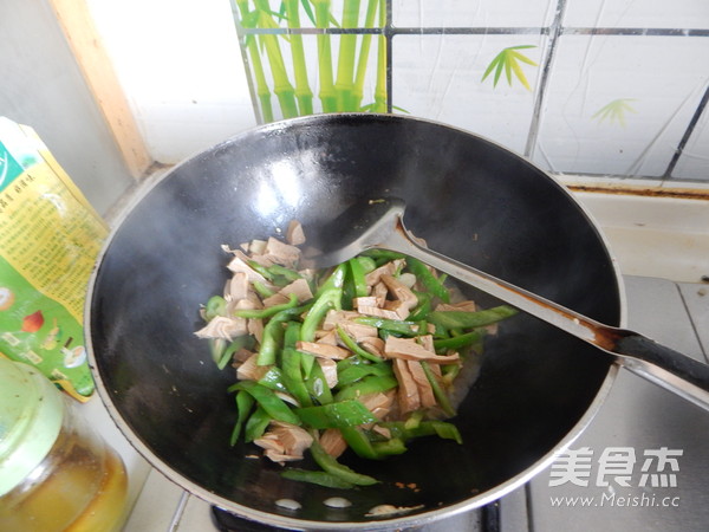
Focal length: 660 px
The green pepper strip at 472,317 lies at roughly 438 mm from the camera.
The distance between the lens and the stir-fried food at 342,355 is 424 mm.
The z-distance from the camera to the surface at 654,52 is 431 mm.
